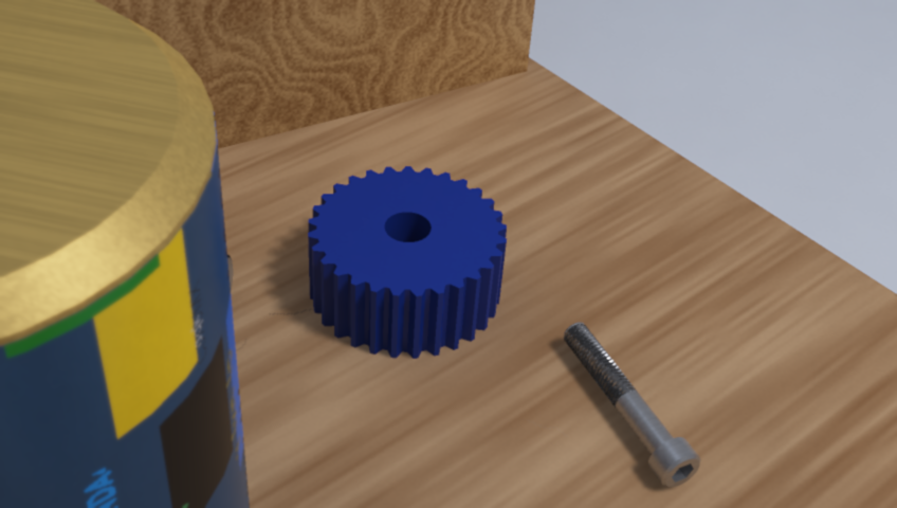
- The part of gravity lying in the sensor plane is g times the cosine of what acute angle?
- 42°
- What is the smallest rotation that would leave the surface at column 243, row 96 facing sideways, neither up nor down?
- 0°
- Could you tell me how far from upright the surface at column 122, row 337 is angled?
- 0°
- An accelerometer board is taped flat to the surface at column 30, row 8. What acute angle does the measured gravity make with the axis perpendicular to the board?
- 0°
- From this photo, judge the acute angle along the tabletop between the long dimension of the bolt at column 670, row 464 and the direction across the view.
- 64°
